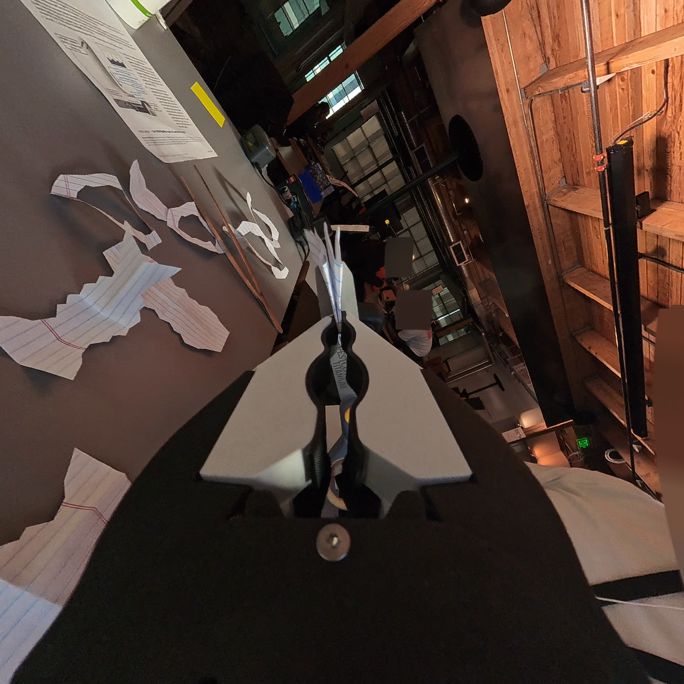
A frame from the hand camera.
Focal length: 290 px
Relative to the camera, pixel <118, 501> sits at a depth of 0.17 m.
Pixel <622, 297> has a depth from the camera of 2.98 m.
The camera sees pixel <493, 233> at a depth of 4.06 m.
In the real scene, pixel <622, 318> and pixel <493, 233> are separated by 1.82 m, point to point.
